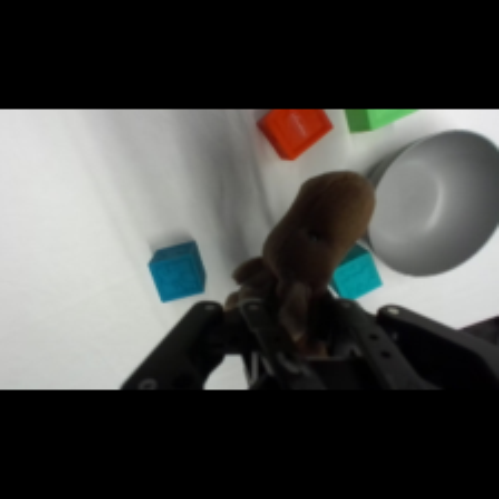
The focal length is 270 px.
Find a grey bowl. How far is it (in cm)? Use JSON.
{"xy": [437, 208], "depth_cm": 37.5}
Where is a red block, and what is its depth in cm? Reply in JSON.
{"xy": [292, 132], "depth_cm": 28.6}
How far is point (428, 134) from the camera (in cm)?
35.0
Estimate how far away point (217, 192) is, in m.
0.350
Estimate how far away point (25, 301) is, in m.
0.376
